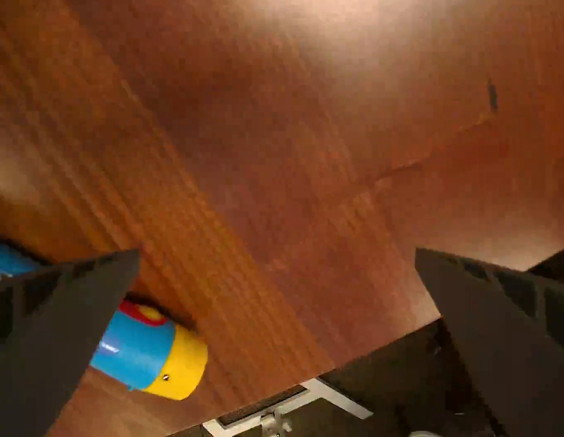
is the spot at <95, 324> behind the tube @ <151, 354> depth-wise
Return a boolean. False
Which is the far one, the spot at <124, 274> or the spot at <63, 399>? The spot at <124, 274>
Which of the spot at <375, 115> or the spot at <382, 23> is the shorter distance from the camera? The spot at <382, 23>
